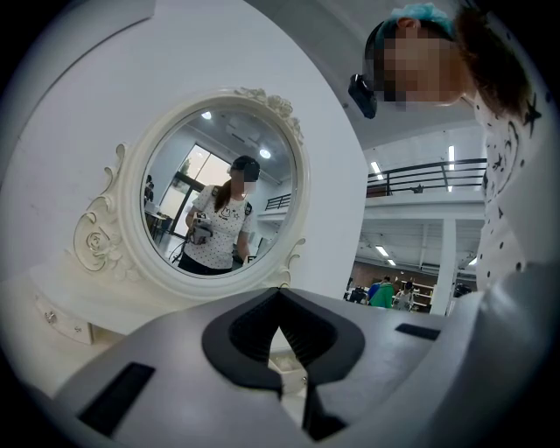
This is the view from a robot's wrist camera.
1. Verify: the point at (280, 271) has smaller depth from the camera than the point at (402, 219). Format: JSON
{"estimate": true}
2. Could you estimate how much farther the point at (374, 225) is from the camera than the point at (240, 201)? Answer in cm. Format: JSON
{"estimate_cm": 264.7}
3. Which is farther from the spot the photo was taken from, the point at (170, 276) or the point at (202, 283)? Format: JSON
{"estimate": "point at (202, 283)"}
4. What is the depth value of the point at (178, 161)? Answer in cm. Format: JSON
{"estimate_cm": 28.1}
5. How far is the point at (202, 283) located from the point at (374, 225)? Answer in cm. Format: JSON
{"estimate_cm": 382.5}
